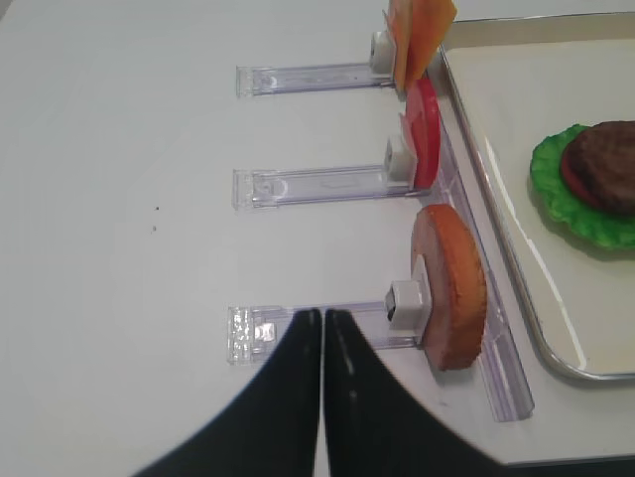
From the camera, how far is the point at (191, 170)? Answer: 40.3 centimetres.
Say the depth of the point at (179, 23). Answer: 51.4 centimetres.
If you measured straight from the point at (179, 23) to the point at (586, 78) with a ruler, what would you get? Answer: 39.9 centimetres.
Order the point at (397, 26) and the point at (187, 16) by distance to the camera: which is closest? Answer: The point at (397, 26).
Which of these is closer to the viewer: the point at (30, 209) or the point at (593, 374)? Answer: The point at (593, 374).
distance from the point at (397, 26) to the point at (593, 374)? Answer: 28.7 centimetres.
